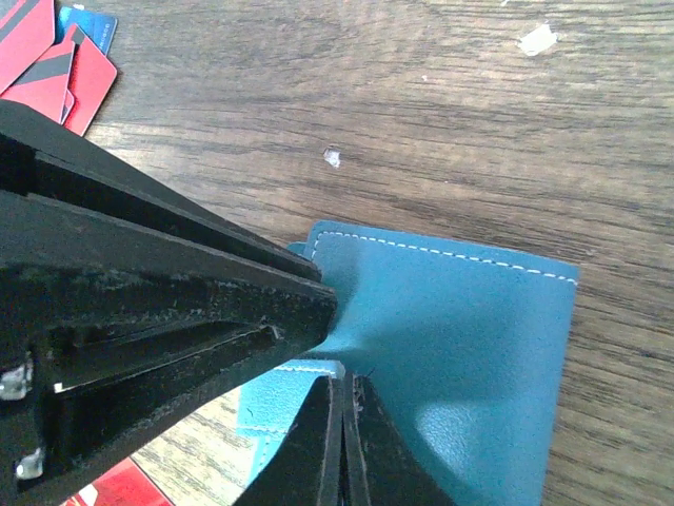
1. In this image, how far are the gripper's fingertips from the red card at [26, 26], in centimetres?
28 cm.
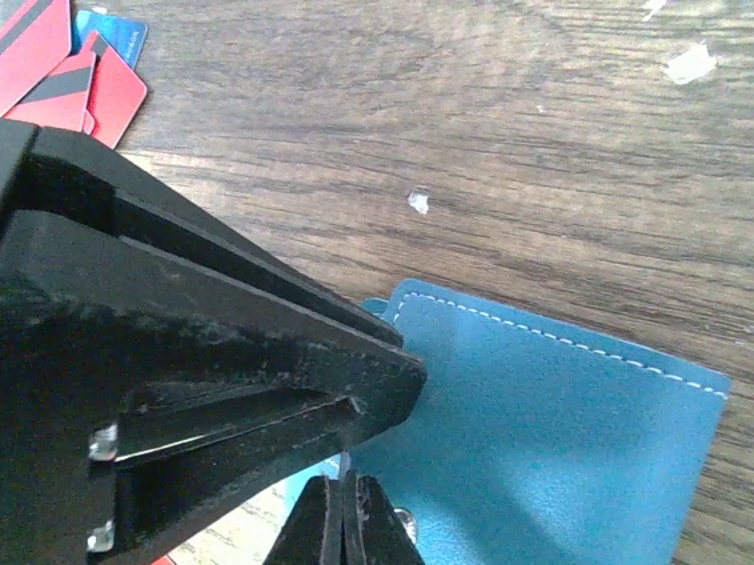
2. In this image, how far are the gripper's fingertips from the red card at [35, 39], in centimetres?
27 cm.
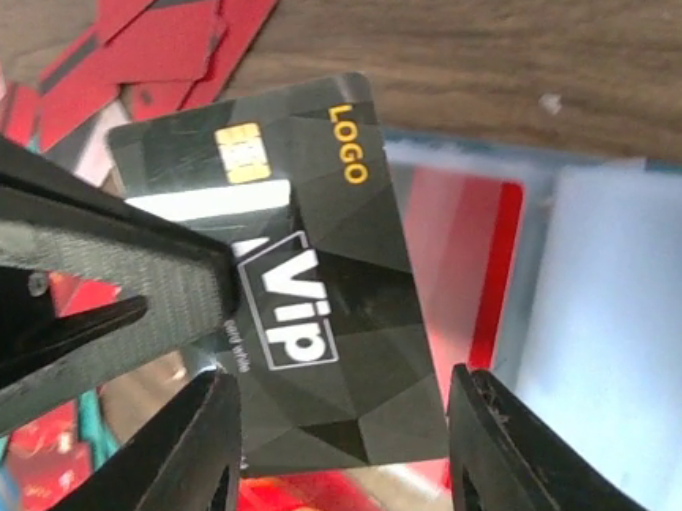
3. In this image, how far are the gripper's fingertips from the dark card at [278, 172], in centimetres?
5 cm.
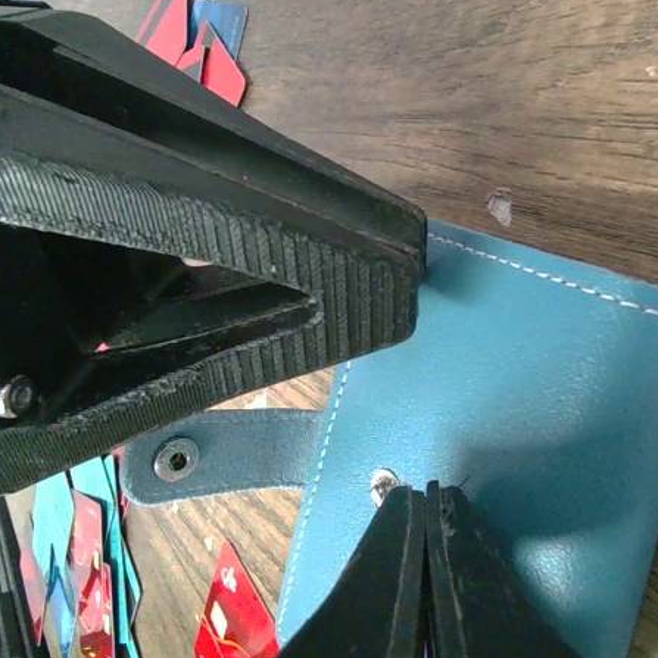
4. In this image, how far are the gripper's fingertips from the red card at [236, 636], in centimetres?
13 cm.
